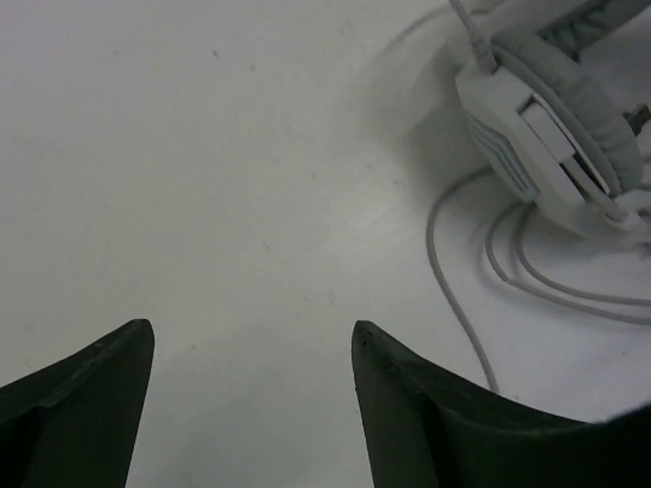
gap between jaw tips and the headphones?
Answer: The fingertips are 179 mm from the headphones.
How much do the fingers need to go left or right to get in line with the padded earcup?
Answer: Approximately 145 mm to the right.
